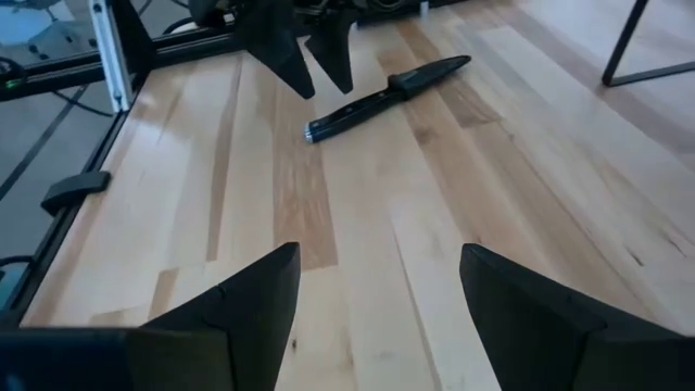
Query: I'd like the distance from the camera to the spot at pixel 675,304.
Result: around 7.6 inches
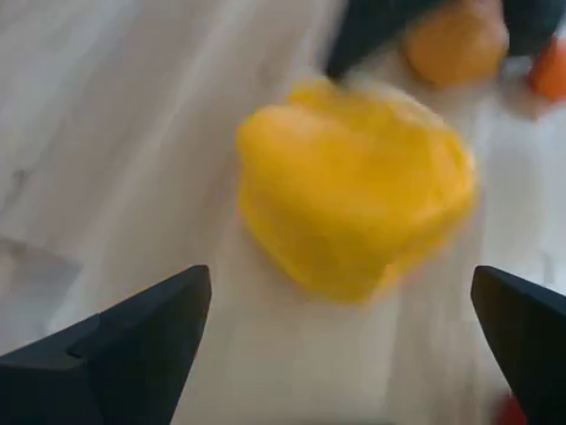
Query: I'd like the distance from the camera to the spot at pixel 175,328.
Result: around 3.3 inches
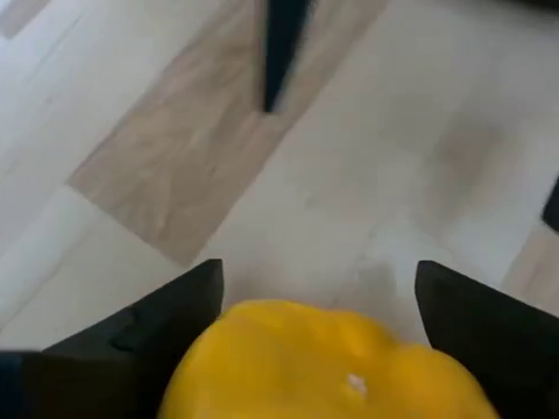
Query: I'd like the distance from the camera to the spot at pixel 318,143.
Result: around 5.0 inches
